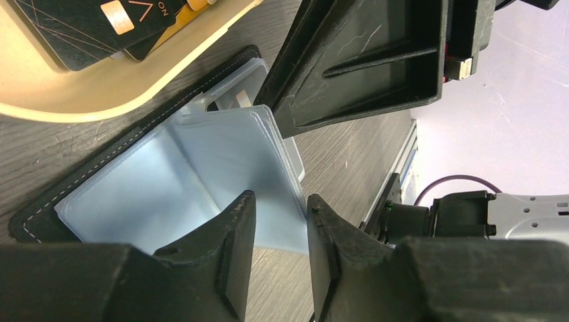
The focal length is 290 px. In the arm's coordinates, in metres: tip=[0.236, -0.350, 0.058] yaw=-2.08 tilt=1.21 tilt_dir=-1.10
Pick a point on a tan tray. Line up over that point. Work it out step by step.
Tan tray: at (48, 94)
Spot straight below the gripper: (227, 193)
Gap right in the image ~ -0.089 m
Gap up in the image ~ 0.040 m
Image right, in the arm's axes = (cos(yaw), sin(yaw)) = (cos(-2.08), sin(-2.08)) = (-0.487, -0.873)
Image up, in the arm's axes = (-sin(yaw), cos(yaw)) = (0.873, -0.487)
Move = gap right * image right + gap up * image up = -0.089 * (-0.487, -0.873) + 0.040 * (0.873, -0.487) = (0.078, 0.058) m
New position = tip + move = (0.236, -0.350) + (0.078, 0.058) = (0.314, -0.292) m
Distance to move = sqrt(0.078**2 + 0.058**2) = 0.097 m
Lined up before the move (within 0.02 m)? 0.097 >= 0.02, so no
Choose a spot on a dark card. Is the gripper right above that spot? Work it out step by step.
Dark card: at (88, 28)
Spot straight below the gripper: (227, 193)
Gap right in the image ~ -0.077 m
Gap up in the image ~ 0.066 m
Image right, in the arm's axes = (cos(yaw), sin(yaw)) = (cos(-2.08), sin(-2.08)) = (-0.487, -0.873)
Image up, in the arm's axes = (-sin(yaw), cos(yaw)) = (0.873, -0.487)
Move = gap right * image right + gap up * image up = -0.077 * (-0.487, -0.873) + 0.066 * (0.873, -0.487) = (0.095, 0.035) m
New position = tip + move = (0.236, -0.350) + (0.095, 0.035) = (0.331, -0.315) m
Distance to move = sqrt(0.095**2 + 0.035**2) = 0.101 m
Lined up (within 0.02 m)? 0.101 >= 0.02, so no
